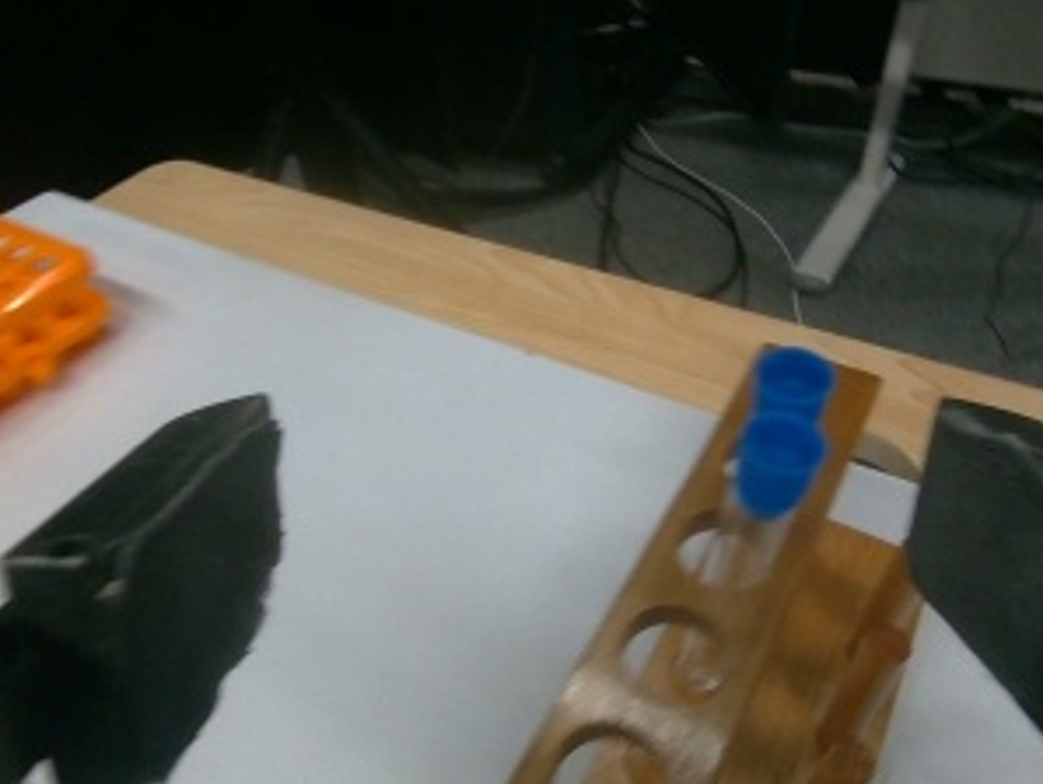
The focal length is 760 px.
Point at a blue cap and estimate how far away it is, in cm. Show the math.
Pixel: (782, 446)
Endpoints: (780, 414), (780, 512)
Span in the image = 512 - 414 = 98 px
Real span ≈ 2.0 cm
Depth = focal length × real span / span in the image = 760 × 2.0 / 98 = 15.5 cm
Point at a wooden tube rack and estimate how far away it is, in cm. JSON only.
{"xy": [715, 747], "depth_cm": 14.8}
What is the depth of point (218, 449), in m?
0.075
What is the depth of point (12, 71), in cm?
104.4
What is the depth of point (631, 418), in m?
0.328
